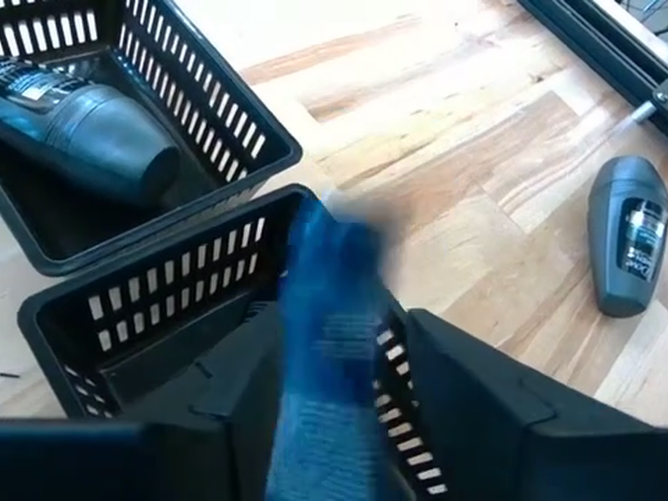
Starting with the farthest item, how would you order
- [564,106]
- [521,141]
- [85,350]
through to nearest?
[564,106] → [521,141] → [85,350]

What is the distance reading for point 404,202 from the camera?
11.23 inches

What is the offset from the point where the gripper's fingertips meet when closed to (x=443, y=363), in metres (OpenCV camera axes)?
(0.017, 0.000, -0.029)

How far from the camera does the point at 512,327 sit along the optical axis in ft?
0.877

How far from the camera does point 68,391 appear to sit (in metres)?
0.121

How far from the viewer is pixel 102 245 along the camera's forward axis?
14.5 centimetres

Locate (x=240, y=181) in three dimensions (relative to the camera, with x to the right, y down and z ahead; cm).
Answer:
(-3.9, -2.8, 18.3)

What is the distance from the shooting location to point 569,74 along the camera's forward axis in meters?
0.455

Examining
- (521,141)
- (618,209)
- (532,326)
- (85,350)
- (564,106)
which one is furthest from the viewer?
(564,106)

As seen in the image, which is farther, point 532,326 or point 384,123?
point 384,123

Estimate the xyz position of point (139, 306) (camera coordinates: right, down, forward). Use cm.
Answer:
(-7.4, 2.1, 16.6)

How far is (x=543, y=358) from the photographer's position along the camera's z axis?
26.5cm

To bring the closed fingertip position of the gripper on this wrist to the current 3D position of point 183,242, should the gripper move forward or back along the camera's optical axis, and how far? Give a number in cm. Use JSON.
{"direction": "forward", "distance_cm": 4.9}

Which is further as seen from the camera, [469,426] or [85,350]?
[85,350]

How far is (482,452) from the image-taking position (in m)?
0.069

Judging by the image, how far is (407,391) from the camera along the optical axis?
0.598 feet

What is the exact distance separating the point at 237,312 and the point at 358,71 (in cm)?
21.4

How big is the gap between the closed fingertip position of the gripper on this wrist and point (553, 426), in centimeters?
5.8

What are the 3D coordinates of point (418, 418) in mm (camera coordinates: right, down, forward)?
(34, 68, 184)

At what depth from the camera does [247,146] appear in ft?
0.701

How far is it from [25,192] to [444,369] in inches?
7.86

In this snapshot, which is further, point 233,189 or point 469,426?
point 233,189

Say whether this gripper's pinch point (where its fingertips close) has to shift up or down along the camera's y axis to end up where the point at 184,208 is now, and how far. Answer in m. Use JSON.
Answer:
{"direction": "up", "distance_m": 0.036}

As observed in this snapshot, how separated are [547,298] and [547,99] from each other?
0.704 ft

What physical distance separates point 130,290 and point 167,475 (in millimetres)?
132

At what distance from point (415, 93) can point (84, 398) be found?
11.97 inches

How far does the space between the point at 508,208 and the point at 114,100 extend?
0.255m
